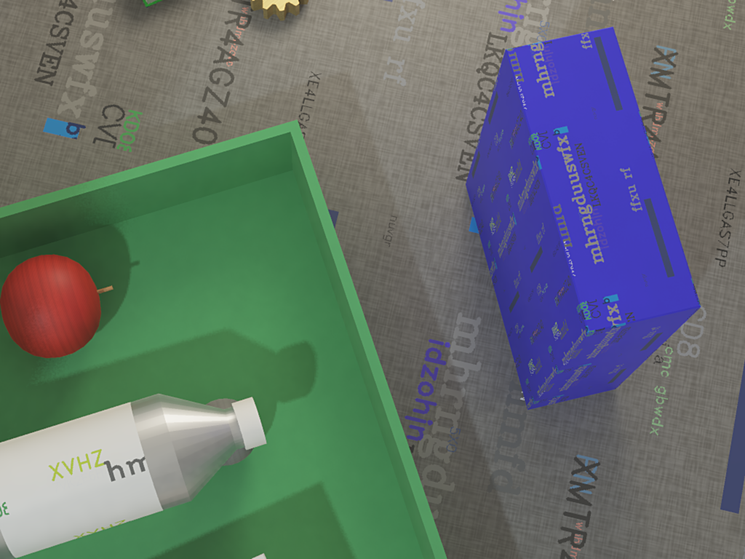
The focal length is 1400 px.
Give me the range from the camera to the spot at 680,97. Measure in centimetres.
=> 100.2 cm
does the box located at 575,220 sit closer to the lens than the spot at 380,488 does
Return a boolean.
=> True
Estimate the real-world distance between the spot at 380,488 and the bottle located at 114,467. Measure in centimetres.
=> 18.6 cm
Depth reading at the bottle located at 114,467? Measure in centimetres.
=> 81.9 cm
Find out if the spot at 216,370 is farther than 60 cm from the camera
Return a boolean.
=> True
